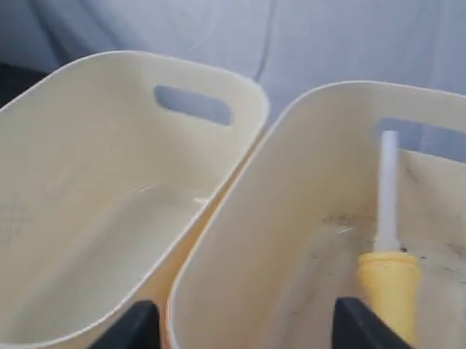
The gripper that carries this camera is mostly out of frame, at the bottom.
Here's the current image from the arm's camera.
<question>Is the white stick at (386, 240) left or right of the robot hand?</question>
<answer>Right.</answer>
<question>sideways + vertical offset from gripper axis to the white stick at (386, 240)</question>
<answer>Right 9.4 cm, down 6.0 cm.</answer>
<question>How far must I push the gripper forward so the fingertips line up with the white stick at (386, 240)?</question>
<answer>Roughly 18.5 cm.</answer>
